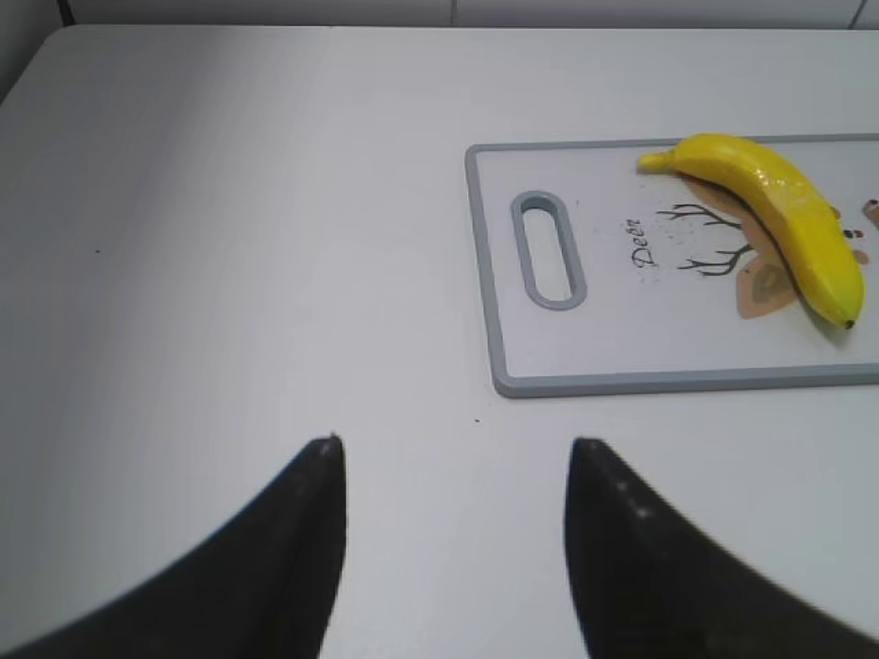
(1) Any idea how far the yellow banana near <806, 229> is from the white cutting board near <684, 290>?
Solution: 3.3 inches
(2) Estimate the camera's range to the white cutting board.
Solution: 17.2 inches
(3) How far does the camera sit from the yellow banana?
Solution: 17.0 inches
